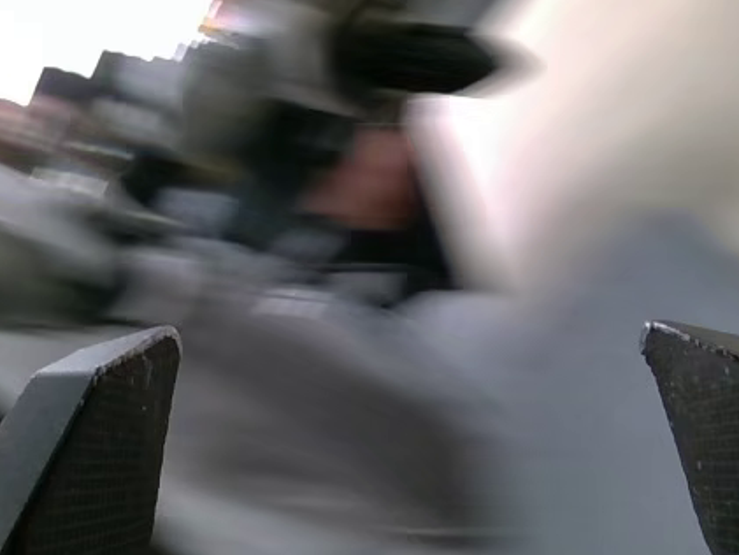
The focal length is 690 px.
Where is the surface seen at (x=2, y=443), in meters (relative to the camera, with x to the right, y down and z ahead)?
(-0.036, 0.016, 0.066)

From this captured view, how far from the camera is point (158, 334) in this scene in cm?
9.6

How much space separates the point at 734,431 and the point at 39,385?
0.259 ft

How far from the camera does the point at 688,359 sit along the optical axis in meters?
0.090

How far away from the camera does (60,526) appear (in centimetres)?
6.3

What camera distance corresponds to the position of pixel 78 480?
0.066 meters

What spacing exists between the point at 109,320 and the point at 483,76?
206 millimetres

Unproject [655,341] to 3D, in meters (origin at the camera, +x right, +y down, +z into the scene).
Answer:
(0.041, 0.009, 0.100)

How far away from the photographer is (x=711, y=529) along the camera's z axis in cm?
8.7

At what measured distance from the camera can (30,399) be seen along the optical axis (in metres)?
0.072

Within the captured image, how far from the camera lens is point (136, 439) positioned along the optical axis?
0.267ft

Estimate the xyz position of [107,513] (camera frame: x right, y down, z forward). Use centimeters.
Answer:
(-2.8, 2.5, 7.3)

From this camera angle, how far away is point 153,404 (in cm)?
8.8

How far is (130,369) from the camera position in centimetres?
8.1
